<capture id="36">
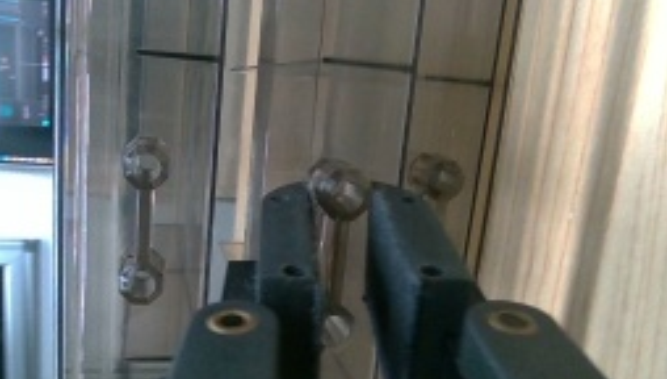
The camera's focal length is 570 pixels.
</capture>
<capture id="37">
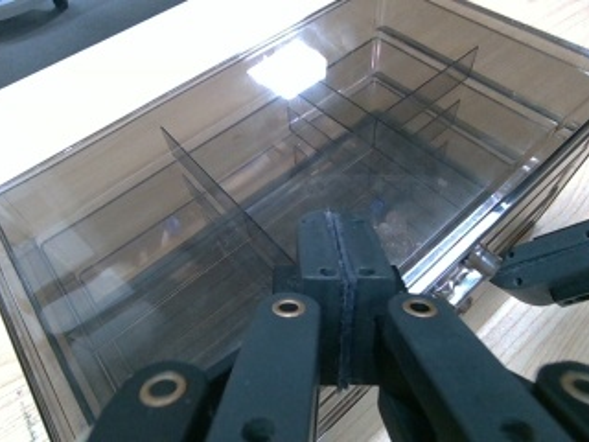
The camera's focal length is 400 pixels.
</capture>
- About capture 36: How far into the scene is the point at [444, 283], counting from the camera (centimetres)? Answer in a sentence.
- The camera sees the point at [444, 283] at a depth of 7.6 cm.
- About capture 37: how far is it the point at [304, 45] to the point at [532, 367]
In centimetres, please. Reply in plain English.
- Straight-line distance, the point at [304, 45] to the point at [532, 367]: 19.6 cm.
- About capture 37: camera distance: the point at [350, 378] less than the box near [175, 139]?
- Yes
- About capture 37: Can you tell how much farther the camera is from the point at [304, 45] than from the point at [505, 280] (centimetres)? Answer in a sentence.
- How much farther the point at [304, 45] is than the point at [505, 280] from the camera: 4.3 cm.
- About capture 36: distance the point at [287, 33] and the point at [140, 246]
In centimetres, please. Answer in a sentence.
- The segment joining the point at [287, 33] and the point at [140, 246] has a length of 5.8 cm.
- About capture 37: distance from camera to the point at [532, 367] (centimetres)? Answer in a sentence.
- The point at [532, 367] lies at roughly 19.8 cm from the camera.
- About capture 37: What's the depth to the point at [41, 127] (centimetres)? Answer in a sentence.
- The camera is separated from the point at [41, 127] by 31.5 cm.
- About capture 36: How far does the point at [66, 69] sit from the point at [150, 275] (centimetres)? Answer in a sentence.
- A string stretched from the point at [150, 275] to the point at [66, 69] would measure 4.7 cm.
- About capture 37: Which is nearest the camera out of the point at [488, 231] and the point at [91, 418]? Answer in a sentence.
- Comparing the point at [488, 231] with the point at [91, 418], the nearer to the camera is the point at [91, 418].
